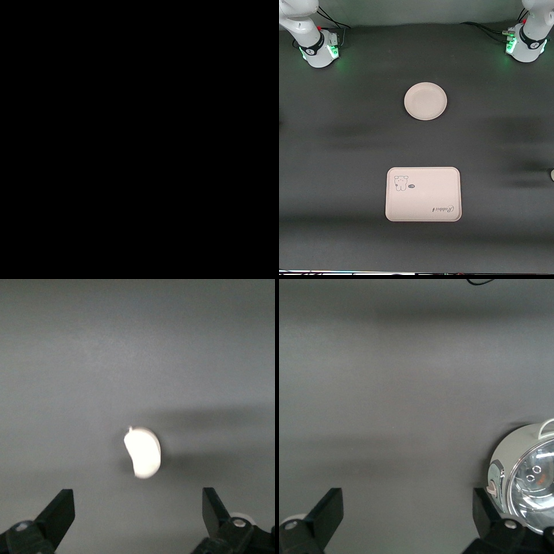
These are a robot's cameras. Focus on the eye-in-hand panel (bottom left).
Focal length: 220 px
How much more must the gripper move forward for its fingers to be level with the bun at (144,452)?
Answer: 5.1 inches
